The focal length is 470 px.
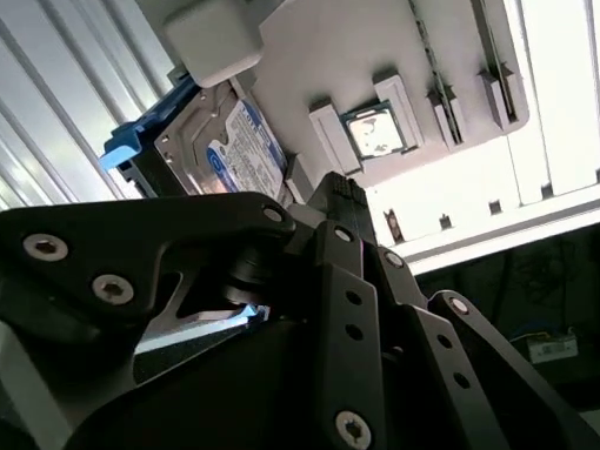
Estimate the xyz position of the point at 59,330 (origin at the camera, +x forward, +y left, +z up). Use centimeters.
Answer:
(6.9, 3.5, -1.6)

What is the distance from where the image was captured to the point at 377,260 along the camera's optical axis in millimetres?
126

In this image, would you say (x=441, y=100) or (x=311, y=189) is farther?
(x=311, y=189)

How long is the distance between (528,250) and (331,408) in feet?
4.444

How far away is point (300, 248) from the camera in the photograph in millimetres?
118

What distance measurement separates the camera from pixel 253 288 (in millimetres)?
111

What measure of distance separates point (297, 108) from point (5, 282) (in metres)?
0.276

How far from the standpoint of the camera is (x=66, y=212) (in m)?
0.083

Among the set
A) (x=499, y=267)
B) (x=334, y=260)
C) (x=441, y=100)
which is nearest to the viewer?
(x=334, y=260)

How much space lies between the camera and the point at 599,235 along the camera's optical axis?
4.043 feet

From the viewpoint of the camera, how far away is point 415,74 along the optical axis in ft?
1.012

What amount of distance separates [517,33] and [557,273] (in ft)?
3.906

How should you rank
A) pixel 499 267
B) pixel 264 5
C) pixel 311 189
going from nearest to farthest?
pixel 264 5, pixel 311 189, pixel 499 267

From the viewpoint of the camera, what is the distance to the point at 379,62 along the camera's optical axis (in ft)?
1.006

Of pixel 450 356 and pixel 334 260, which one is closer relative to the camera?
pixel 450 356

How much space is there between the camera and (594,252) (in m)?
1.257

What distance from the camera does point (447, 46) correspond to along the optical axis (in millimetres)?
298

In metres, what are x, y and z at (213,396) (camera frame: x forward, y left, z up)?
(0.069, 0.013, -0.026)

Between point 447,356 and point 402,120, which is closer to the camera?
point 447,356

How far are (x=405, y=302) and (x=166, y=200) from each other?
6.0 cm

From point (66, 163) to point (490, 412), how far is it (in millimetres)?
373

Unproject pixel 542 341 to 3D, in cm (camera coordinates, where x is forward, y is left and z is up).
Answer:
(140.2, -75.1, -36.0)

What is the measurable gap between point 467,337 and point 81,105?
328 millimetres
